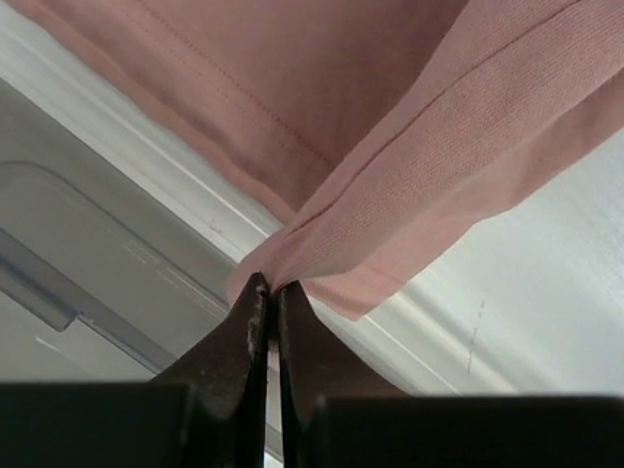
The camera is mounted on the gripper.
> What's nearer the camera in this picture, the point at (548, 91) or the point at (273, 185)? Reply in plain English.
The nearer to the camera, of the point at (548, 91) and the point at (273, 185), is the point at (548, 91).
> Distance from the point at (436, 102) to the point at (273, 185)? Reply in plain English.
The point at (273, 185) and the point at (436, 102) are 9.4 cm apart.
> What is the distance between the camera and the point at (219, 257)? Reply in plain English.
The point at (219, 257) appears at a camera distance of 24.9 cm.
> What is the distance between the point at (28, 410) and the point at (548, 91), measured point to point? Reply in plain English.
In the real scene, the point at (28, 410) and the point at (548, 91) are separated by 13.9 cm, point to point.
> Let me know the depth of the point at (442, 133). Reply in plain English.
The distance from the camera to the point at (442, 133) is 14.3 cm.
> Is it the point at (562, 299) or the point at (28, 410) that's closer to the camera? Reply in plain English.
Measured from the camera, the closer of the point at (562, 299) and the point at (28, 410) is the point at (28, 410).
